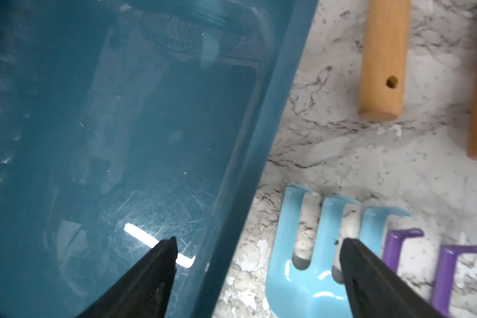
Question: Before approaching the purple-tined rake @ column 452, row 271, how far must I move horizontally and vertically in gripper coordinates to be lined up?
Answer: right: 4.7 inches and down: 1.4 inches

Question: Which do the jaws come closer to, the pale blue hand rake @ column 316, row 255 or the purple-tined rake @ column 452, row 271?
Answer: the pale blue hand rake

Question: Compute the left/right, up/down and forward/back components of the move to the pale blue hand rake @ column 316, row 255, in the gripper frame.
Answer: right: 1.6 inches, down: 1.4 inches and forward: 1.0 inches

